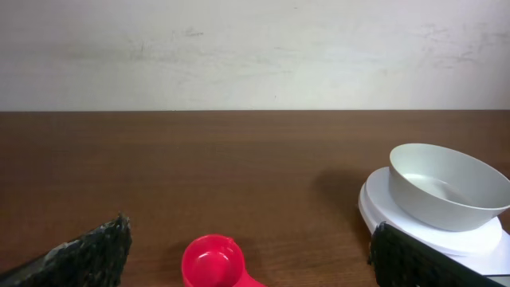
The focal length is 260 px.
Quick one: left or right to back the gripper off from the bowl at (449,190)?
Left
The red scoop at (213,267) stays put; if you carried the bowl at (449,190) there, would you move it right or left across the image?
Left
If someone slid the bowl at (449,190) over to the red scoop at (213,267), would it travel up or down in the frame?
Down
